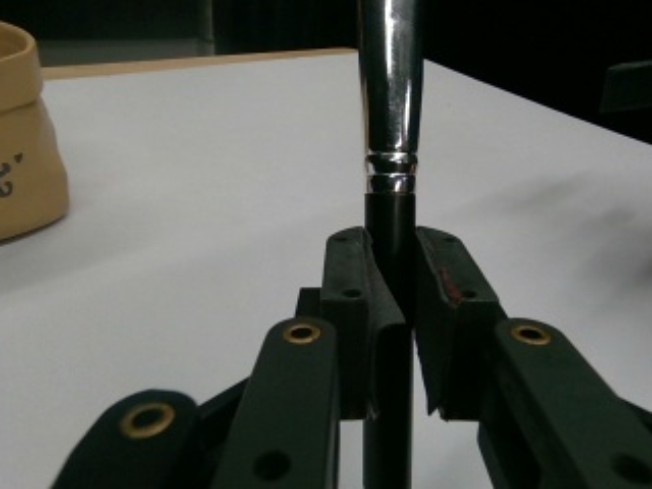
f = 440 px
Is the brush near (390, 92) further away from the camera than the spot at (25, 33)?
no
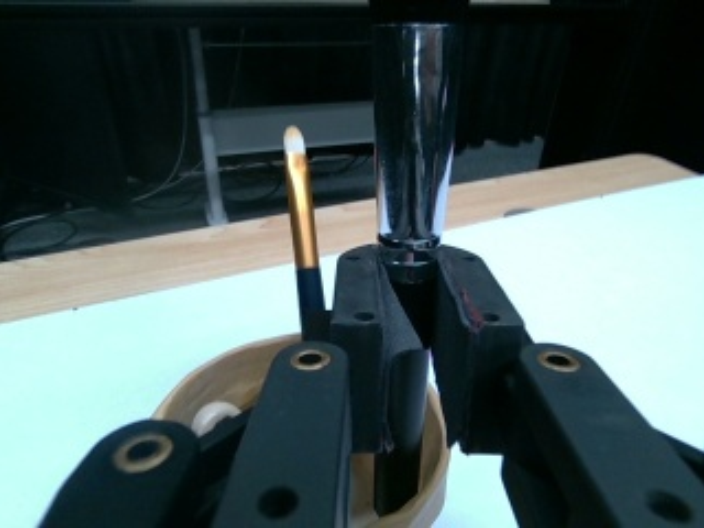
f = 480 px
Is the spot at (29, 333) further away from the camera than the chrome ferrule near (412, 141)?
yes
